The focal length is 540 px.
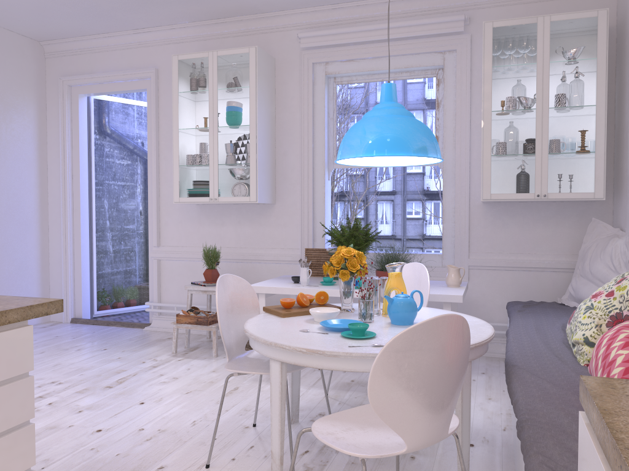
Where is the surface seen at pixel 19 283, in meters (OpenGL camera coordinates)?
(-2.94, -0.48, -5.44)

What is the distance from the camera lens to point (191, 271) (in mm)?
5252

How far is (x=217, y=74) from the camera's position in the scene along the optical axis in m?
4.66

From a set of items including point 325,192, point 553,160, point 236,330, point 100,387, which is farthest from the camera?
point 325,192

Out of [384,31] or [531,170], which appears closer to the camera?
[531,170]

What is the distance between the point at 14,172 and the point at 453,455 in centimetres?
486

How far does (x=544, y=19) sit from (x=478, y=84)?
683 millimetres

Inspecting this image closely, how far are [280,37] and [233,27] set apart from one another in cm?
48

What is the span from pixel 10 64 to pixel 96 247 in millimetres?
1991

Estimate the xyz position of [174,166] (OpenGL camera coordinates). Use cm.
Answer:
(-124, 61, -482)

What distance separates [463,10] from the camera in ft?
14.4

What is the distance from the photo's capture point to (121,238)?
614 cm

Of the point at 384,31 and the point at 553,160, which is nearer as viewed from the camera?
the point at 553,160

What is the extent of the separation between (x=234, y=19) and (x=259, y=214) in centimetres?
178

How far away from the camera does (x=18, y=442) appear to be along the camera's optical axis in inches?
67.0

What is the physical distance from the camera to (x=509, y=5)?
14.0 ft

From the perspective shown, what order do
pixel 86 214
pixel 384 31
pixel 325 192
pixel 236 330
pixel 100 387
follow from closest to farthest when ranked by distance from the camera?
pixel 236 330 → pixel 100 387 → pixel 384 31 → pixel 325 192 → pixel 86 214

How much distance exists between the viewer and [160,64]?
528 cm

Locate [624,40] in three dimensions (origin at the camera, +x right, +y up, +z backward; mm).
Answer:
(2167, 1368, -3808)

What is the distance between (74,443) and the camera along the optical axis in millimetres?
2702

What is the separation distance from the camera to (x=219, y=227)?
5.14 meters

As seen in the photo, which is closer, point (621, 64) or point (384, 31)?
point (621, 64)

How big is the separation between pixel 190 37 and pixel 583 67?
3409mm
